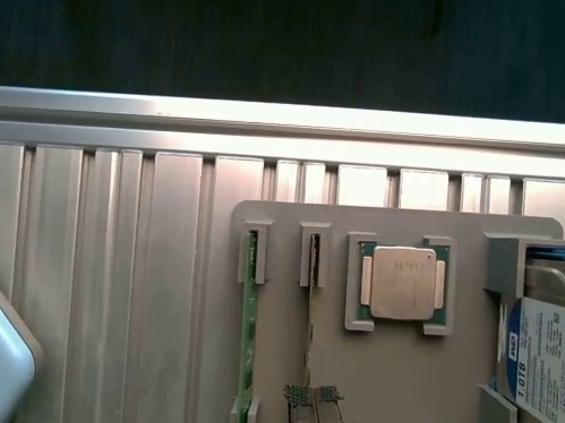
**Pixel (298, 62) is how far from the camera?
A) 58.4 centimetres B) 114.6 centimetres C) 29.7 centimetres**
B)

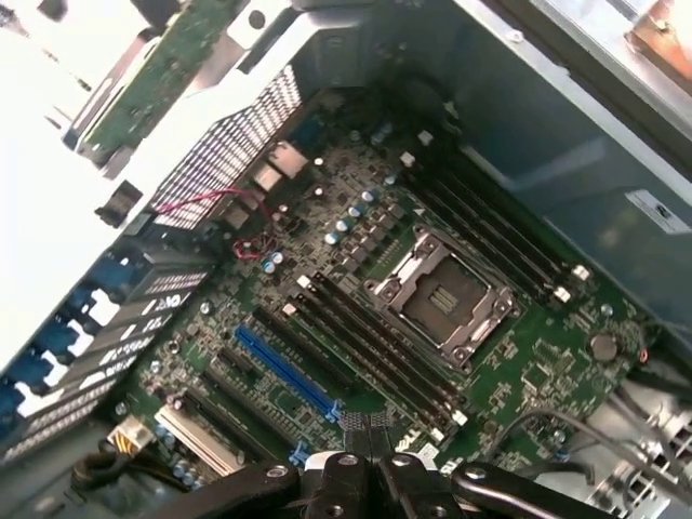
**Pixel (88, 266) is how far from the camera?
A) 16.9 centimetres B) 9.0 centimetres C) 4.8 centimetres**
A)

